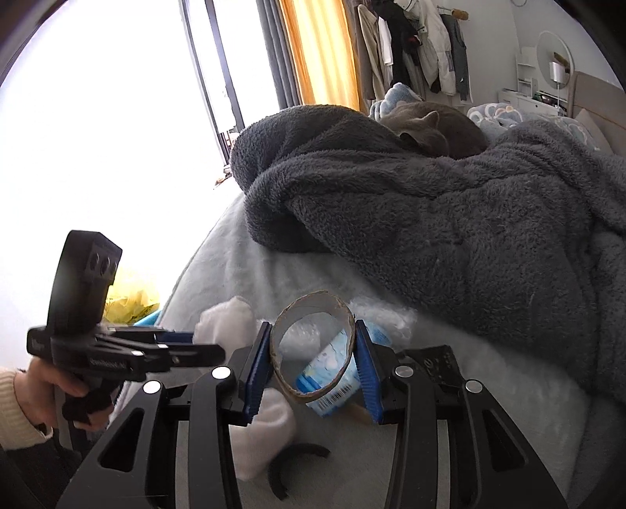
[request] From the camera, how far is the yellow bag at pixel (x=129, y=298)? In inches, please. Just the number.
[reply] 32.2
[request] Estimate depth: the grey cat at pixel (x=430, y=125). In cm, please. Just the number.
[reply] 32.8
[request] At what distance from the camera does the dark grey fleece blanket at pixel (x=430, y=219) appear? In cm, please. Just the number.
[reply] 20.6
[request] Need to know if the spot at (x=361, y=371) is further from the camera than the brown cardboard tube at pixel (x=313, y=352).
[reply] No
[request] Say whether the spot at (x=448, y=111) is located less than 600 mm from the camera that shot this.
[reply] Yes
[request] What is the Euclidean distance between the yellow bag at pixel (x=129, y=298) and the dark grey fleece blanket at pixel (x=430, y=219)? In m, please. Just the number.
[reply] 1.117
